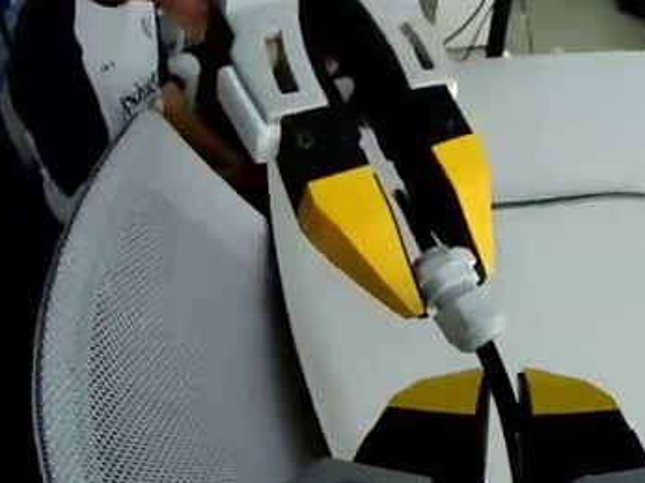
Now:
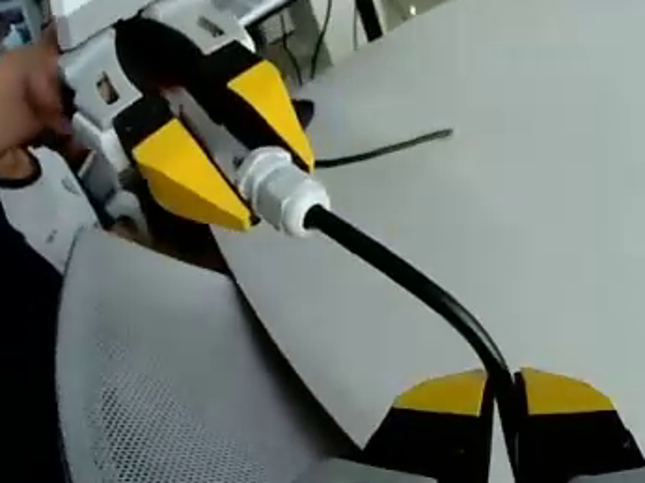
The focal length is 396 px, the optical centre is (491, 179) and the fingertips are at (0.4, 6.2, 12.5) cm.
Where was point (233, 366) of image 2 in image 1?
[238, 321]
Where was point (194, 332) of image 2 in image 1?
[216, 270]
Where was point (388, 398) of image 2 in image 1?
[384, 396]
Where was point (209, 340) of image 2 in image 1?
[226, 282]
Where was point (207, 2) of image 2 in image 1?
[417, 6]
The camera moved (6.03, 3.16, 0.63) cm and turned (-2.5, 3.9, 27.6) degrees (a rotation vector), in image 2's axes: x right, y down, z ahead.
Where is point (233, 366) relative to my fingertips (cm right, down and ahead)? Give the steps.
Same point in image 1: (238, 321)
Lens distortion: too large to triangulate
Depth ≈ 23.6 cm
Right of the camera ≈ -20.2 cm
Down from the camera ≈ 14.6 cm
Offset = (right, down, depth) - fingertips = (-20.2, 14.6, 23.6) - (0.4, 6.2, 12.5) = (-20.6, 8.4, 11.1) cm
Would the fingertips close on that exact spot? no
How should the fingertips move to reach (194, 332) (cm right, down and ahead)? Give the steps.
Same point in image 1: (216, 270)
Lens distortion: too large to triangulate
Depth ≈ 22.9 cm
Right of the camera ≈ -23.4 cm
Down from the camera ≈ 12.0 cm
Offset = (right, down, depth) - fingertips = (-23.4, 12.0, 22.9) - (0.4, 6.2, 12.5) = (-23.8, 5.8, 10.4) cm
Would the fingertips close on that exact spot? no
